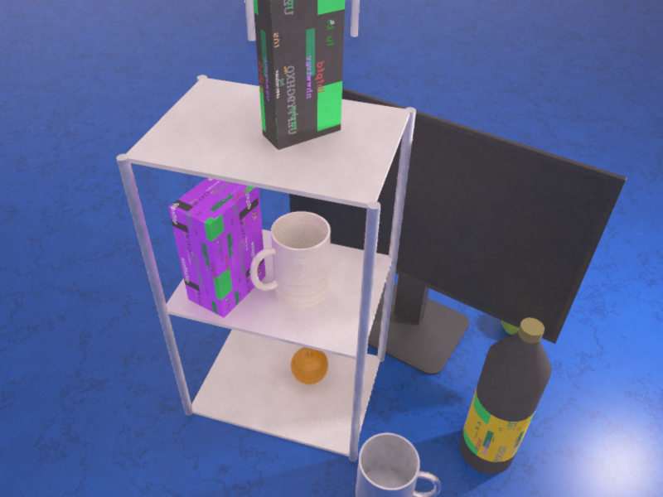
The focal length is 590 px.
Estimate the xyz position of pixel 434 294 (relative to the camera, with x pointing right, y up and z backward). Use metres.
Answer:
(0.215, -0.096, -1.237)

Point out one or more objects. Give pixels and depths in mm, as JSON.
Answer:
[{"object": "mug", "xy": [297, 265], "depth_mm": 793}, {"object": "monitor", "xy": [476, 234], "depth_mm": 939}]

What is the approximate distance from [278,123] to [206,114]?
0.129 metres

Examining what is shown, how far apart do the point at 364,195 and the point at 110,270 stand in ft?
2.725

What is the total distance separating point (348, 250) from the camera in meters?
0.942

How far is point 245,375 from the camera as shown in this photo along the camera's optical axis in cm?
107.1

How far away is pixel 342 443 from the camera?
97.6 cm

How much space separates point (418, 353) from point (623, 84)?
54.45 inches

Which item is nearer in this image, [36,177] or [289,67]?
[289,67]

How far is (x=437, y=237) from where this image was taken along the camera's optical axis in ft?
3.239

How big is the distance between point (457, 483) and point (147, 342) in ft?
2.010

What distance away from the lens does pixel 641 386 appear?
1.076 m

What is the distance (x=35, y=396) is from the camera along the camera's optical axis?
1.039 meters

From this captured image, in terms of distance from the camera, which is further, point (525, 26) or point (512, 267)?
point (525, 26)

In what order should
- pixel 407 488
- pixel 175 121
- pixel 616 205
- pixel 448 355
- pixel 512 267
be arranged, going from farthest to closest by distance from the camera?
pixel 616 205 → pixel 448 355 → pixel 512 267 → pixel 407 488 → pixel 175 121

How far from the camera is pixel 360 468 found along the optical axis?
840 millimetres

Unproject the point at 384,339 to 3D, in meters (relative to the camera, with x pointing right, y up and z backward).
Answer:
(0.096, -0.163, -1.062)

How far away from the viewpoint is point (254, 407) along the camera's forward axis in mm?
1022
